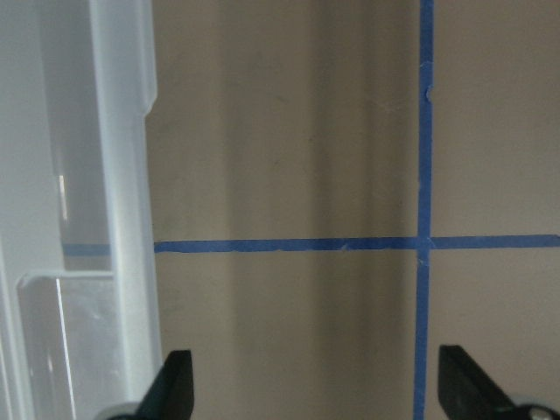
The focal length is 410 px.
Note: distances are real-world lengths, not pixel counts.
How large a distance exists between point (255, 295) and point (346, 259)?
0.267 feet

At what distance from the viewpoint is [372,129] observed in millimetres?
310

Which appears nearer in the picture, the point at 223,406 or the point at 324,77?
the point at 324,77

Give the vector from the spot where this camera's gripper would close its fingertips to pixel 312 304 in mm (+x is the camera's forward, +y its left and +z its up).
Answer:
(176, -14, -20)

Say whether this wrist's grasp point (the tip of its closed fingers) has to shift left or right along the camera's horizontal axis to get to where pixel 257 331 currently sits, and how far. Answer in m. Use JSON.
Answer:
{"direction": "left", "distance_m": 0.032}

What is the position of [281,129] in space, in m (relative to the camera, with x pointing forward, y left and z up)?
(0.313, 0.000, 0.062)

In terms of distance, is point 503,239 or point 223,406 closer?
point 503,239

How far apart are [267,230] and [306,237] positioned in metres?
0.032

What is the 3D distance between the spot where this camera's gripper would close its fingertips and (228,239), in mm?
182

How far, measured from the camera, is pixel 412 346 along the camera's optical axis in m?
0.339

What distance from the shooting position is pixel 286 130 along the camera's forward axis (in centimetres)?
31.3

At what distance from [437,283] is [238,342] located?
172 millimetres

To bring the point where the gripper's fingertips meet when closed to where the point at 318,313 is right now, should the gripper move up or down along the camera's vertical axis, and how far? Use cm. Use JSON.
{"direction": "down", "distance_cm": 2.8}

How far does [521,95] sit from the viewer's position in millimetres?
300

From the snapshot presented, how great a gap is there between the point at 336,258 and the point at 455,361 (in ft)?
0.651

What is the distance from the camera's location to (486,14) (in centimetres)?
29.2

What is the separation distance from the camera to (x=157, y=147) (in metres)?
0.319

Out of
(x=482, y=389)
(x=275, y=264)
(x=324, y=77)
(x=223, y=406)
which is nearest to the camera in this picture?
(x=482, y=389)

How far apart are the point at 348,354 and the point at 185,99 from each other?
24.6 cm

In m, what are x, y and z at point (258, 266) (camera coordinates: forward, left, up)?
(0.333, 0.019, -0.046)

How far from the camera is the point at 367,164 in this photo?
1.032ft

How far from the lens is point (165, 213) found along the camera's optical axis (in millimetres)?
329

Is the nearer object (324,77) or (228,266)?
(324,77)

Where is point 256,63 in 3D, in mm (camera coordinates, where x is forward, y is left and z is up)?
(305, 19, 110)

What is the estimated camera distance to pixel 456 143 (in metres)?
0.308

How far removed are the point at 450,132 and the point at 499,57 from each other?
6.3 centimetres

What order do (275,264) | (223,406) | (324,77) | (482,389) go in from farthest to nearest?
1. (223,406)
2. (275,264)
3. (324,77)
4. (482,389)
